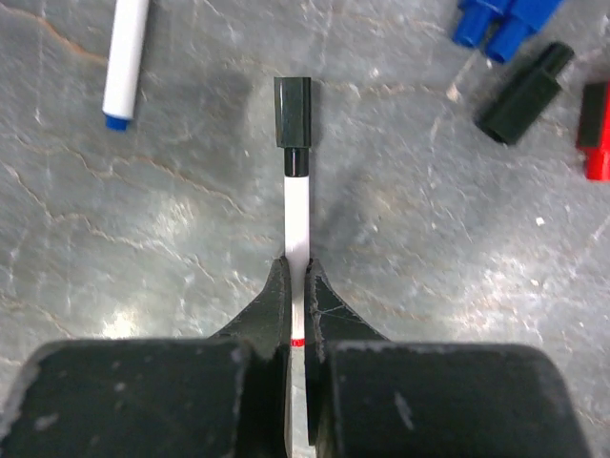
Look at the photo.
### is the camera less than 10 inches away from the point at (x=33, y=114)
Yep

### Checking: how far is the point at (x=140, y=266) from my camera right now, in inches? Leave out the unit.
6.2

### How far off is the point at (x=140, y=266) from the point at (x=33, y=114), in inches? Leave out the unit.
2.8

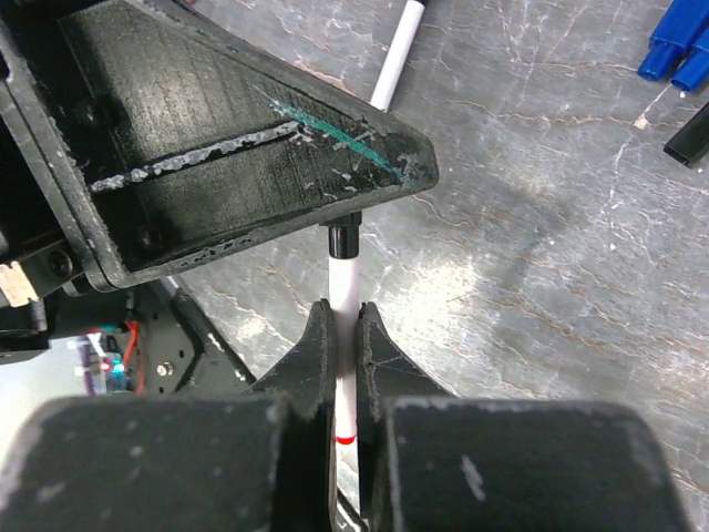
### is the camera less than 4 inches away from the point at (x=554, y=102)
Nope

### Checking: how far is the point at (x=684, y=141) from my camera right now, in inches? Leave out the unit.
5.9

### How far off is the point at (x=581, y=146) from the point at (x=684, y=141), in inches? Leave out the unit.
1.4

